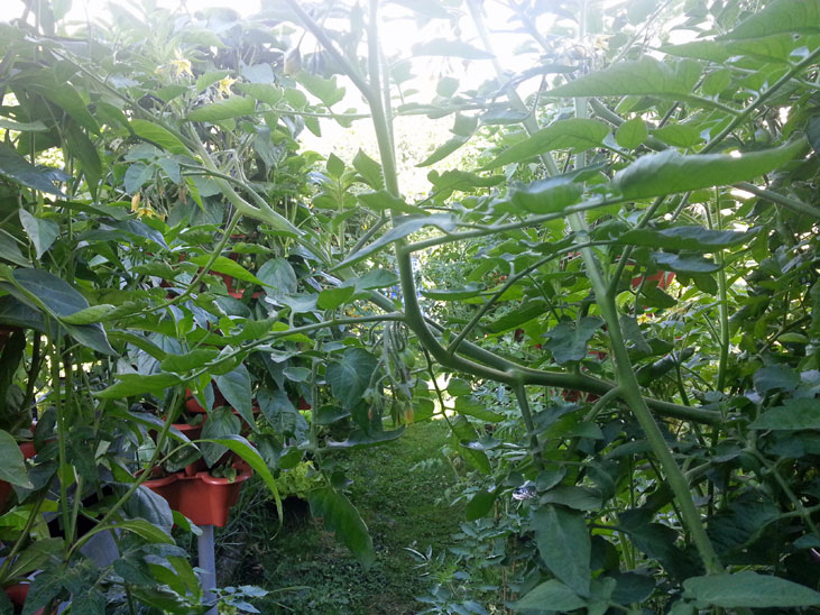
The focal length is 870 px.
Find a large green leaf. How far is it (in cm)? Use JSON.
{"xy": [699, 171], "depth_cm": 68.4}
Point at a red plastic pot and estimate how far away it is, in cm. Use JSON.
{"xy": [202, 495], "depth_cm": 184.2}
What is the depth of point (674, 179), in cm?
69.4
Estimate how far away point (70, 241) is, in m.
1.133
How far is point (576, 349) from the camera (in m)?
0.933
